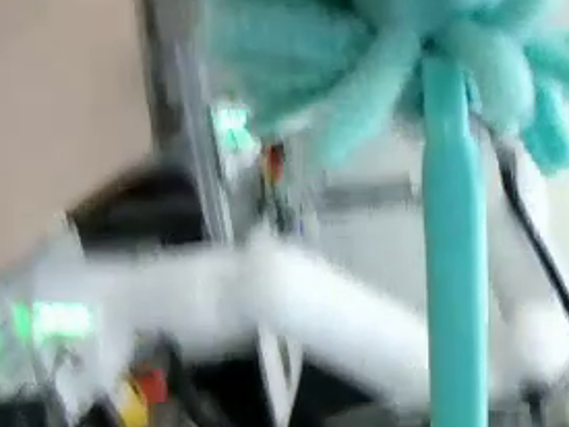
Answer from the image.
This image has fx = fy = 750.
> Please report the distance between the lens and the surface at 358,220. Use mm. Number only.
3708
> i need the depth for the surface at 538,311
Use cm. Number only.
88.6
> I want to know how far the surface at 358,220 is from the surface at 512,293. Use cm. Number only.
275.9
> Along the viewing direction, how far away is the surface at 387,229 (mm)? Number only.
3686
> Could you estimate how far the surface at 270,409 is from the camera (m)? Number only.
2.269
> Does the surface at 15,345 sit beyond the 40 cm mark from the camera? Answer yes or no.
Yes.
